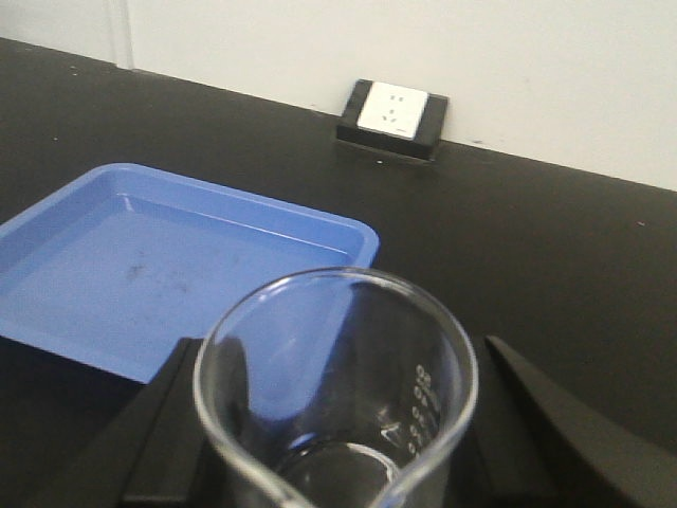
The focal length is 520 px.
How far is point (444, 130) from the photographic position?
0.80 m

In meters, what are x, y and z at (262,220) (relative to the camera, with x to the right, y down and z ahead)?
(-0.079, -0.018, 0.550)

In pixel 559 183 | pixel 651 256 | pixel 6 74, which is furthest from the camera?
pixel 6 74

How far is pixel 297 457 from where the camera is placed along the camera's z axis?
0.426 feet

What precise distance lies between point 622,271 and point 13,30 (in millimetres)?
1089

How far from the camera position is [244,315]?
0.355ft

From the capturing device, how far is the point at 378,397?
0.13m

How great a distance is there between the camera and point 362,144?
29.91 inches

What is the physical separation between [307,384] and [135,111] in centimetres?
75.3

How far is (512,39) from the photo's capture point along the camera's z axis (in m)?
0.71

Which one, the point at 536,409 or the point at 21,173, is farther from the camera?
the point at 21,173

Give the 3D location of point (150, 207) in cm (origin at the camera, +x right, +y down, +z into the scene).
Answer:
(-20.3, -3.2, 56.9)

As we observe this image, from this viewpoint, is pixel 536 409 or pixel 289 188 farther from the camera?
pixel 289 188

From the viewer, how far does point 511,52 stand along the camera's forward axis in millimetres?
719

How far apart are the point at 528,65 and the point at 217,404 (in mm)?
736

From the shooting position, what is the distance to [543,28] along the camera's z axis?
69.2 centimetres

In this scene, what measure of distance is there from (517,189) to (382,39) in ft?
0.96

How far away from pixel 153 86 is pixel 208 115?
149 millimetres

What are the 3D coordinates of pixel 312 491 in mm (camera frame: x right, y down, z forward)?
(-6, 58, 120)

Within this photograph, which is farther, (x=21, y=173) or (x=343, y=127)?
(x=343, y=127)

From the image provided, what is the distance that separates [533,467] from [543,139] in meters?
0.75

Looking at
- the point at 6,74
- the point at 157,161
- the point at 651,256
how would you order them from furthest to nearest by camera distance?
1. the point at 6,74
2. the point at 157,161
3. the point at 651,256

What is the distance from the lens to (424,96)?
2.519ft
